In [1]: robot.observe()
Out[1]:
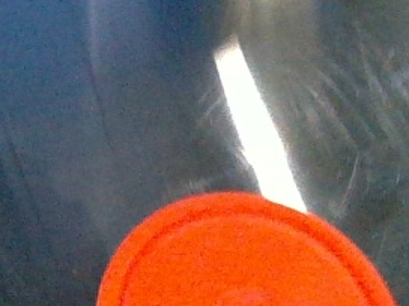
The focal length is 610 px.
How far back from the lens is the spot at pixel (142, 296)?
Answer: ~8.9 cm
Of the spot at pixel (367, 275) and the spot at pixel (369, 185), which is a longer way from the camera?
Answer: the spot at pixel (369, 185)
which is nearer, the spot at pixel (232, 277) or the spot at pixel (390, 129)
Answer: the spot at pixel (232, 277)
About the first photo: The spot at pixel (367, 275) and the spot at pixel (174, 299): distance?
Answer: ~3.1 cm
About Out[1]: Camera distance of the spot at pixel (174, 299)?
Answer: ~9.0 cm
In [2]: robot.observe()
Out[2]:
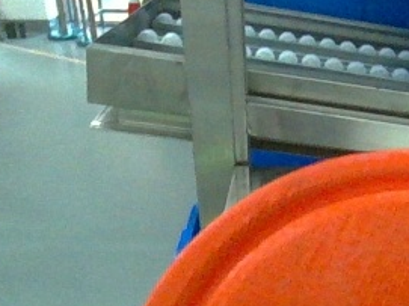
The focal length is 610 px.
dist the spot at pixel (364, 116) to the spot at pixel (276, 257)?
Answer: ~67.3 cm
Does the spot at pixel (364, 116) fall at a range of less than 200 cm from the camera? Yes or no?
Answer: yes
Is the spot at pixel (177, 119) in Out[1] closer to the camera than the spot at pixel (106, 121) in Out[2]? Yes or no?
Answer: yes
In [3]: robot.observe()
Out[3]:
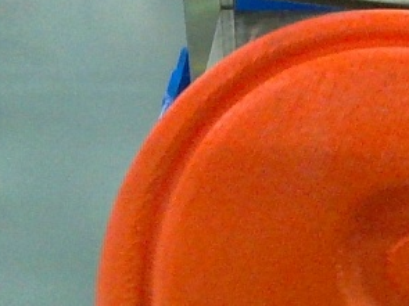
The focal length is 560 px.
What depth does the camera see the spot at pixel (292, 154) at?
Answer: ~7.9 cm
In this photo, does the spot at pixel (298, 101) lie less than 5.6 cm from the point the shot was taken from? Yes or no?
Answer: no
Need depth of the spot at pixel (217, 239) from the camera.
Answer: ~7.9 cm
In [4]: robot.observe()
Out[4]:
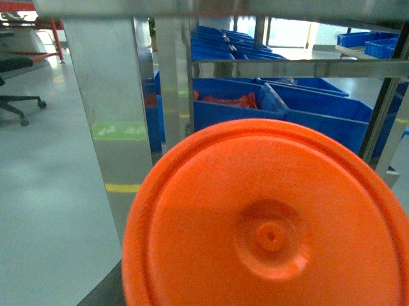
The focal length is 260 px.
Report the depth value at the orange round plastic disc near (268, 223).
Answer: ~7.3 cm
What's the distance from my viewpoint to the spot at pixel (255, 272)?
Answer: ~6.9 cm
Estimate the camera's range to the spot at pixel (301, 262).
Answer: ~6.9 cm
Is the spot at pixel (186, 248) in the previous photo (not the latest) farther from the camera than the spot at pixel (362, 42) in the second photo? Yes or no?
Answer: no
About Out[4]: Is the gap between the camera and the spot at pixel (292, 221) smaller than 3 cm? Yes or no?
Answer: no
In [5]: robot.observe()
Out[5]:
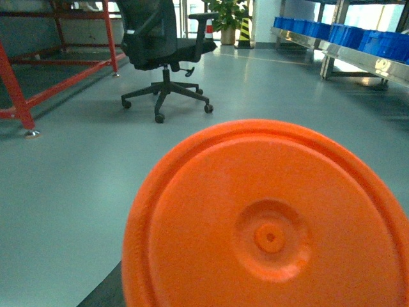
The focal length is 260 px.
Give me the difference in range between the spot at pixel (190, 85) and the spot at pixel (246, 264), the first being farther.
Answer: ~190.6 cm
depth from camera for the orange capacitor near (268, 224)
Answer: ~8.7 cm
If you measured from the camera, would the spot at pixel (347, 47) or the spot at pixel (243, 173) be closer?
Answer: the spot at pixel (243, 173)
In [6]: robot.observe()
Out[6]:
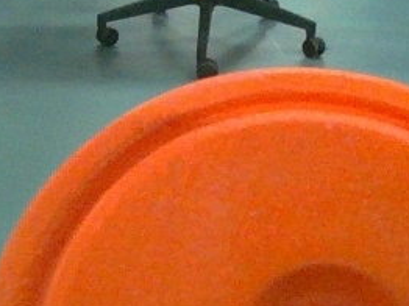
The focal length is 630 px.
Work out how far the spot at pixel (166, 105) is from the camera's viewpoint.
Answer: ~8.0 cm
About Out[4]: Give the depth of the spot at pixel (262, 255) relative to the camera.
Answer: ~7.0 cm
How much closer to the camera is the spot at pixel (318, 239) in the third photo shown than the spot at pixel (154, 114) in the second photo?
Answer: 71.7 cm
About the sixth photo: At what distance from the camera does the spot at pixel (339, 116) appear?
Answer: ~7.9 cm
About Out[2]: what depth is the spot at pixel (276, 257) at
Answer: ~8.2 cm
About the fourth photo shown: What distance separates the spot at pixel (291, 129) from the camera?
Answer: ~7.1 cm
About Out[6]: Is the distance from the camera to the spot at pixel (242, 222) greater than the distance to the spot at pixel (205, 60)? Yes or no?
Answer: no
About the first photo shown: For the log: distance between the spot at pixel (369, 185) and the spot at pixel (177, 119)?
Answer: ~7.6 cm
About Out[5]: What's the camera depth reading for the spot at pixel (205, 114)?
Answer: ~173.1 cm
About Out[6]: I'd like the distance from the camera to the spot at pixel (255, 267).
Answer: ~7.8 cm
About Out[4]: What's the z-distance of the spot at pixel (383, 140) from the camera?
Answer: ~74.8 cm
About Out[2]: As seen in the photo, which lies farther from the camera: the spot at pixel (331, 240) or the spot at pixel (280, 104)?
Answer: the spot at pixel (280, 104)
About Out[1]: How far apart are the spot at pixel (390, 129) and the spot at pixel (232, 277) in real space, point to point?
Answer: ~17.3 cm
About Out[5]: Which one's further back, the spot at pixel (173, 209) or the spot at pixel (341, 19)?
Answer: the spot at pixel (341, 19)
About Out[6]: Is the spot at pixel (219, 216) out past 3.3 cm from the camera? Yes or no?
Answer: yes
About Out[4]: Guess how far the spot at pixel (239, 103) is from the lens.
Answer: ~100.6 cm
